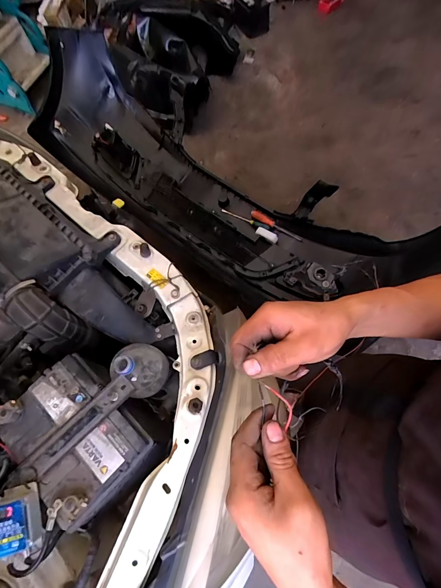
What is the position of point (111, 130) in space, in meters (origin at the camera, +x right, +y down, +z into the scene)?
(-0.497, -0.752, 1.494)

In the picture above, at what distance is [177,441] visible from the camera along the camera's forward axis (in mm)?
474

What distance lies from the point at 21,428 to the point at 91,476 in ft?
0.485

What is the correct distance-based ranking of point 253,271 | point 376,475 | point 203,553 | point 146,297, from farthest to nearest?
point 253,271 → point 146,297 → point 203,553 → point 376,475

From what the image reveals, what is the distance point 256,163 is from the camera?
6.601 feet

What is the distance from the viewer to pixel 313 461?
21.46 inches

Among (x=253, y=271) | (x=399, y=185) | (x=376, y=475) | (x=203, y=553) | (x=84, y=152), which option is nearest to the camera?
(x=376, y=475)

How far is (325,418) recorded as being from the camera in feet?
1.821

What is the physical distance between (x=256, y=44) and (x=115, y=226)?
7.668 ft

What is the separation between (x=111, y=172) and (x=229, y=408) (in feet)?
4.644

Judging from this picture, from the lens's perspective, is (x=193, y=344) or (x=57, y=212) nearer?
(x=193, y=344)

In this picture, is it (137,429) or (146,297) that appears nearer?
(137,429)

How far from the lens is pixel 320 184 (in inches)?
43.67

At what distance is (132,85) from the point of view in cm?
187.9

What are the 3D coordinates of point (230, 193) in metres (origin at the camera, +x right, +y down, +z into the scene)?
(0.056, -0.468, 1.479)

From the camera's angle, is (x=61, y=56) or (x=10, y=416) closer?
(x=10, y=416)

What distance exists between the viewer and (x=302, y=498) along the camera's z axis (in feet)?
0.721

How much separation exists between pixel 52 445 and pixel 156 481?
0.181 metres

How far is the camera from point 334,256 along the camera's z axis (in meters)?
1.225

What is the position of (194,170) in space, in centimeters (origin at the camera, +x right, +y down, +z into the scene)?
(-12.0, -60.4, 156.1)

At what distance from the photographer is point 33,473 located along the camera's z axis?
0.483 m

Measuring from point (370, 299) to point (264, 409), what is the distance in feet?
0.517

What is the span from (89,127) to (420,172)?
1794 mm
